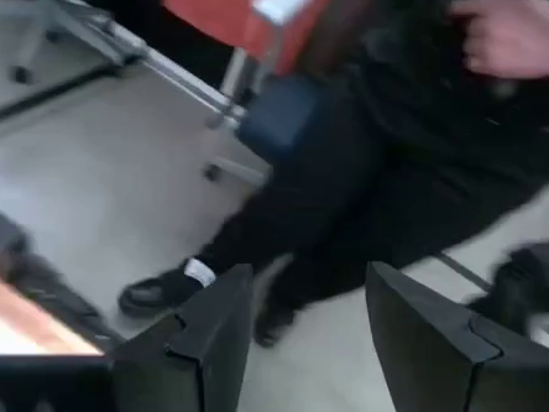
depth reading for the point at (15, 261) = 0.3 meters
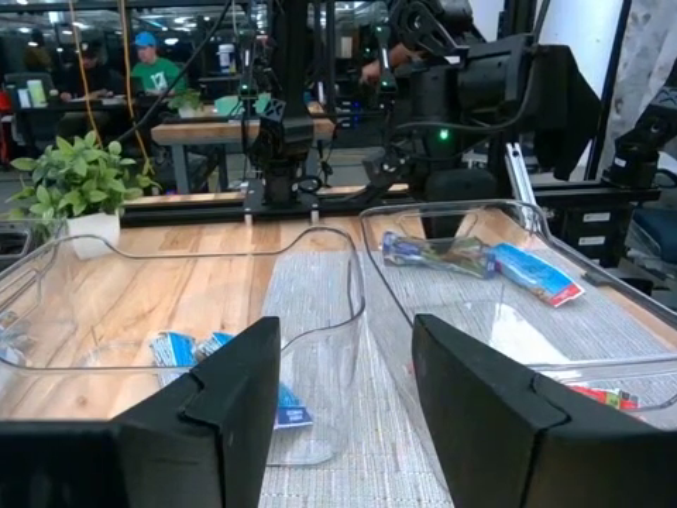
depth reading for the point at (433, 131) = 0.5 meters
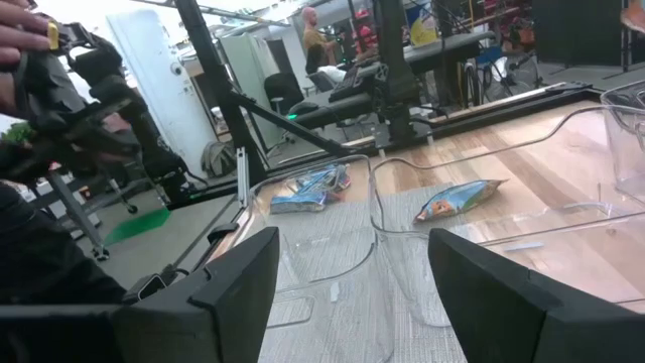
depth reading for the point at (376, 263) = 0.4 meters
